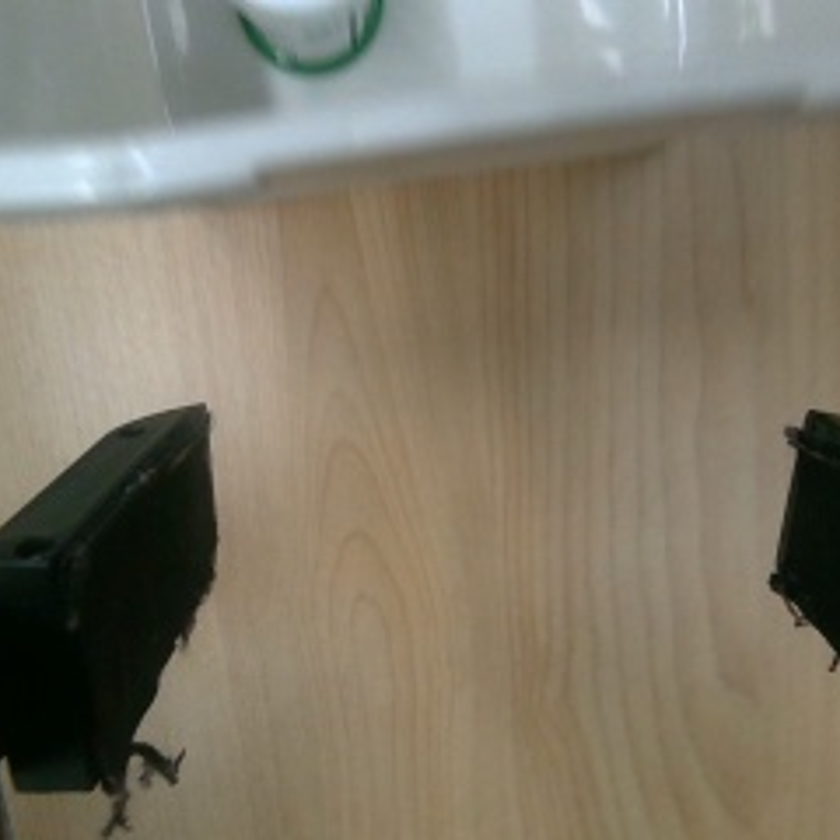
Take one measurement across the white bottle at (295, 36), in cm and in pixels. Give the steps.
Actual span ≈ 3.3 cm
Opposite edges: (250, 36), (369, 36)
Span in the image = 369 - 250 = 119 px
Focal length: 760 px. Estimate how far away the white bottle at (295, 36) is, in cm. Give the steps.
Distance from the camera = focal length · actual span / span in the image = 760 · 3.3 / 119 = 21.1 cm
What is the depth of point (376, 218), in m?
0.22
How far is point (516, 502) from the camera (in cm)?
24.2
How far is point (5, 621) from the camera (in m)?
0.07
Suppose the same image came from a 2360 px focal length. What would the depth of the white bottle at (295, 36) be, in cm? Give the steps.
Distance from the camera = focal length · actual span / span in the image = 2360 · 3.3 / 119 = 65.4 cm
